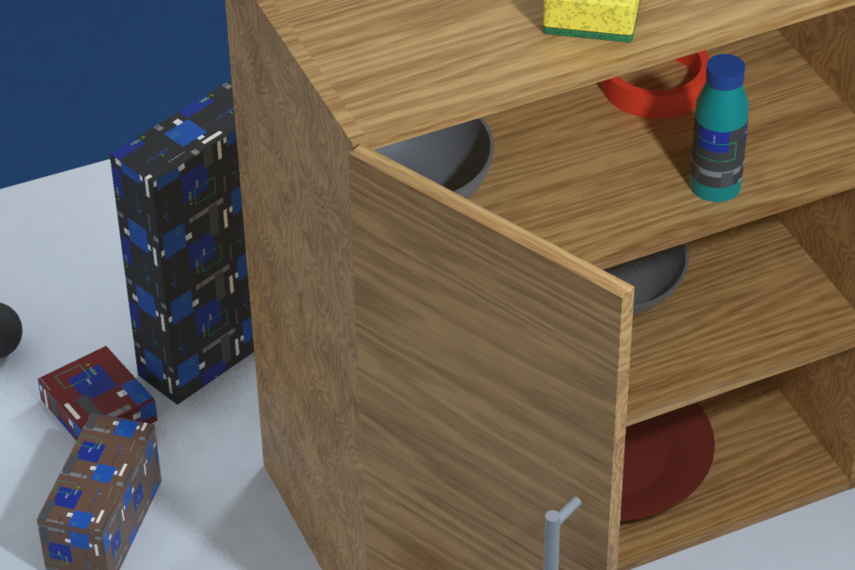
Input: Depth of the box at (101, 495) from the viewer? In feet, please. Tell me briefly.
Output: Somewhere near 7.3 feet.
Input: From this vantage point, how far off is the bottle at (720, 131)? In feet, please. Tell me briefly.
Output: I'd estimate 6.5 feet.
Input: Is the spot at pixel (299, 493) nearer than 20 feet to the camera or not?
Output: yep
